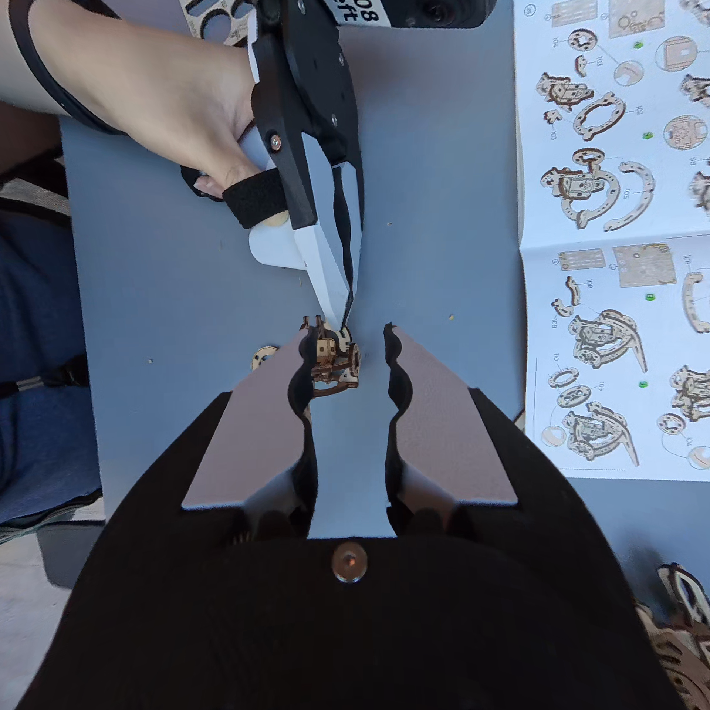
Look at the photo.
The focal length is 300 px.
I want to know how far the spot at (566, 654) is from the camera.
approx. 41 mm
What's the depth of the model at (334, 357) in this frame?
approx. 198 mm
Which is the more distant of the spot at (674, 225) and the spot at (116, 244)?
the spot at (116, 244)
